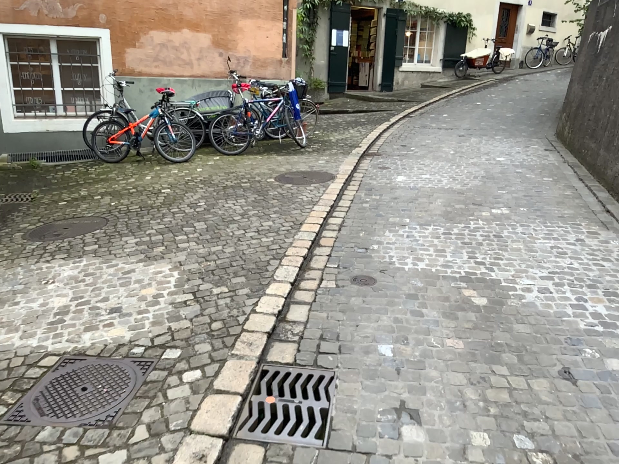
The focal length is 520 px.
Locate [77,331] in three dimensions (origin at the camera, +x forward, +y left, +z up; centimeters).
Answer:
(285, 125, -54)

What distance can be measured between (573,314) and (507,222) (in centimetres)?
158

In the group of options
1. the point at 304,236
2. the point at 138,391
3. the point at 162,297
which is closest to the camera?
the point at 138,391

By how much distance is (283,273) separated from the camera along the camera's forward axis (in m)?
3.47

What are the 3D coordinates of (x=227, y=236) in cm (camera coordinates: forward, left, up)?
(417, 62, -4)

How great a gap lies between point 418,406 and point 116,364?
1448mm

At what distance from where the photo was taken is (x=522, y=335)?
2793 millimetres

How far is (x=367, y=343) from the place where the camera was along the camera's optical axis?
273cm

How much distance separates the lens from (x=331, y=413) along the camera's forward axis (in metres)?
2.22

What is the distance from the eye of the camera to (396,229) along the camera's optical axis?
432cm

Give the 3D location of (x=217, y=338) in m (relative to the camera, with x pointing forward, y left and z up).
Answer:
(2.70, 0.45, -0.55)

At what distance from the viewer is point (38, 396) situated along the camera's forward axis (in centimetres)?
232

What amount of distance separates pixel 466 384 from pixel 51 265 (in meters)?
2.97

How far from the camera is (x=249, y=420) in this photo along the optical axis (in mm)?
2186

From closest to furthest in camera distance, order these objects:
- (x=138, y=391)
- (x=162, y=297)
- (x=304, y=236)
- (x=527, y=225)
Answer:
1. (x=138, y=391)
2. (x=162, y=297)
3. (x=304, y=236)
4. (x=527, y=225)

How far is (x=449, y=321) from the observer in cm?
293

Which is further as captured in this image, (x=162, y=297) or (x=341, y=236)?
(x=341, y=236)

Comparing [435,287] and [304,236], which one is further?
[304,236]

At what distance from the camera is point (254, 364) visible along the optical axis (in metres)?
2.52

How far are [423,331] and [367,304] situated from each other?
0.41 m

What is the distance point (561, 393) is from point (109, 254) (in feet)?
10.3

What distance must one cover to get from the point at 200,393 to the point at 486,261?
2.33 m

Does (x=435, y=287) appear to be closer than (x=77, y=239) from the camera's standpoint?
Yes
